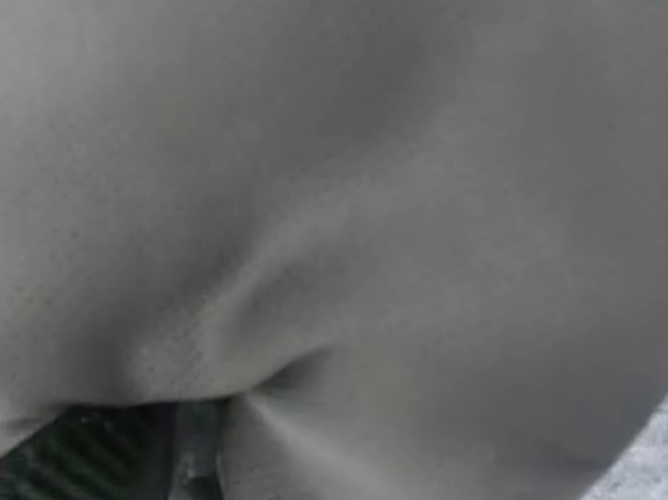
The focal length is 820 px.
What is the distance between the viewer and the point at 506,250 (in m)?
0.130

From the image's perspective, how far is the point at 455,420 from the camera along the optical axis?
0.468 feet

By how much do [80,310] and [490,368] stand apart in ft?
0.221

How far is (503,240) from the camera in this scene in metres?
0.129

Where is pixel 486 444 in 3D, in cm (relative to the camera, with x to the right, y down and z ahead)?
(2.6, 3.4, 14.6)

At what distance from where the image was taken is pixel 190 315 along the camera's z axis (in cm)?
13.0

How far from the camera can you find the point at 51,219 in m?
0.119

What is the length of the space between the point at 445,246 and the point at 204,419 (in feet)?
0.160

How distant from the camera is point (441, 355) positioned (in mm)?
137

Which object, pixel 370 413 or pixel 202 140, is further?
pixel 370 413

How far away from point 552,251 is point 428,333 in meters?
0.023

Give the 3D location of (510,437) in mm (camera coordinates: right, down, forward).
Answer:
(30, 32, 146)

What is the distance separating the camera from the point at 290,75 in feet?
0.386

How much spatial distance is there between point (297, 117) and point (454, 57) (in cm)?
2.4

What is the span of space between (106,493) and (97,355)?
3.0 cm

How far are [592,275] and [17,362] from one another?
0.092 metres

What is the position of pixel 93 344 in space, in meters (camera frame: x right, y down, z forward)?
(-0.038, 0.015, 0.128)

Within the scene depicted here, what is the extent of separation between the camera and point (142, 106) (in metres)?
0.115

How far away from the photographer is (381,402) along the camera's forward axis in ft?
0.455
